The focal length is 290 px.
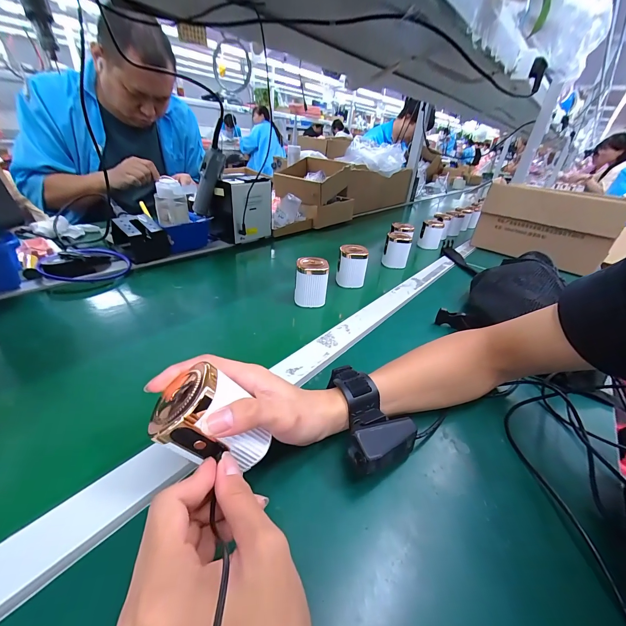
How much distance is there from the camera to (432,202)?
65.37 inches

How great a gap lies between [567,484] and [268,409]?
295mm

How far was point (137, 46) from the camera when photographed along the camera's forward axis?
2.372 feet

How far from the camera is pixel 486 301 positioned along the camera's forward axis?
47.5 cm

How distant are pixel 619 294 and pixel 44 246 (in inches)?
34.86

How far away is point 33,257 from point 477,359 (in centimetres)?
74.3

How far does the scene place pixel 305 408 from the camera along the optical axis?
234 millimetres

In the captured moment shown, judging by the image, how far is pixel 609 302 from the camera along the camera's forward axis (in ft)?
0.782

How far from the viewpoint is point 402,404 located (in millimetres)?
291

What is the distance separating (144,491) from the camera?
0.225m

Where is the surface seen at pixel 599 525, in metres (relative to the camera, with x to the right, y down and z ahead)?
(0.238, 0.176, 0.238)

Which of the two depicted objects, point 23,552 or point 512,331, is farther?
point 512,331

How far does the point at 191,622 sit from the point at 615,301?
0.344 m

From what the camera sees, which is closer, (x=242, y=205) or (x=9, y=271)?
(x=9, y=271)

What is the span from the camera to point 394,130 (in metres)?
1.881

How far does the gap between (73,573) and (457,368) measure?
34.9 cm

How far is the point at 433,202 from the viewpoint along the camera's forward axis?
168.7 centimetres

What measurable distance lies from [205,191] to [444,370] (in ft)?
2.036

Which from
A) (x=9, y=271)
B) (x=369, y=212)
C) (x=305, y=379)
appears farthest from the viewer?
(x=369, y=212)

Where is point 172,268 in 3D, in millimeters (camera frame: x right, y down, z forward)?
(-288, -92, 591)

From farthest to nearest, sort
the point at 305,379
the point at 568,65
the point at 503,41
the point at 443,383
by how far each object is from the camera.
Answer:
the point at 568,65
the point at 503,41
the point at 305,379
the point at 443,383

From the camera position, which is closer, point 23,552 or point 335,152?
point 23,552

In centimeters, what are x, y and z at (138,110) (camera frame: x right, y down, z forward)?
(-48.9, -56.8, 80.6)
